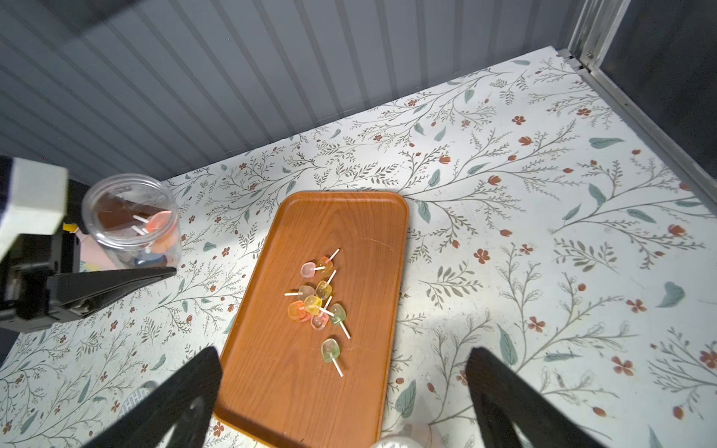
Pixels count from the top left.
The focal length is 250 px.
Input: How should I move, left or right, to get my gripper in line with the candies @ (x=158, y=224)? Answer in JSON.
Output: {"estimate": "left"}
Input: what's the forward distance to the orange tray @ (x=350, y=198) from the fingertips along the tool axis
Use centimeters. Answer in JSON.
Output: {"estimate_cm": 31.0}
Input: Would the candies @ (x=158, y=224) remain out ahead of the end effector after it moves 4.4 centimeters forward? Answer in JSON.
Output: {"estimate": true}
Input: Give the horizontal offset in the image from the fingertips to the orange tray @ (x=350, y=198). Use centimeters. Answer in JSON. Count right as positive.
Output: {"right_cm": 0.1}
